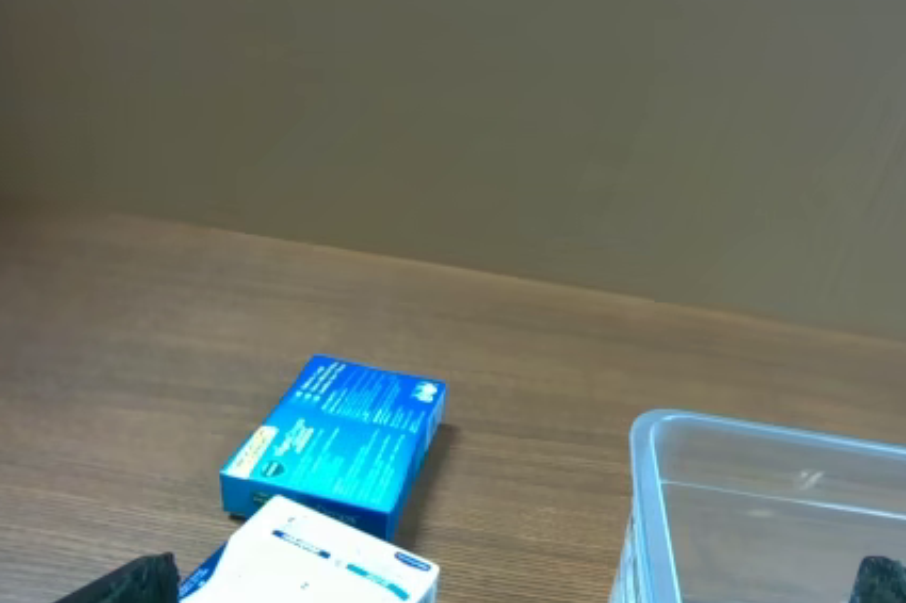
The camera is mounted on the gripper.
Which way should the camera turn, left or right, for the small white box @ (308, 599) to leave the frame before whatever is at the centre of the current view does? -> Right
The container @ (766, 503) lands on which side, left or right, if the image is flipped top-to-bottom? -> Right
